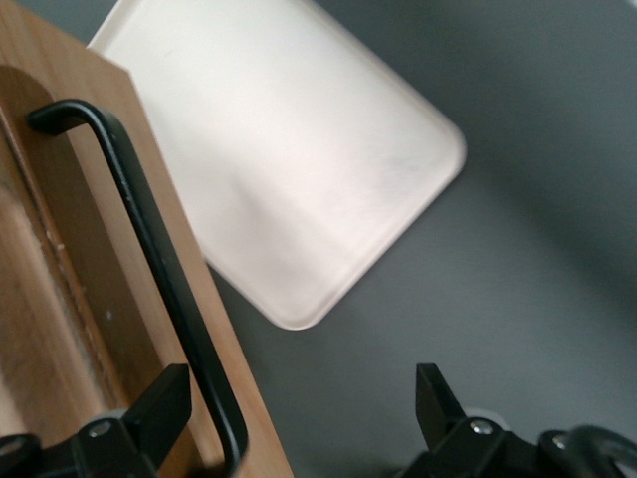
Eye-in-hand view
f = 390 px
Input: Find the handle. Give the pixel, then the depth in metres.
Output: (150, 250), 0.156 m
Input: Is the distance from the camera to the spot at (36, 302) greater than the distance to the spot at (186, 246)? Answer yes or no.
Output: no
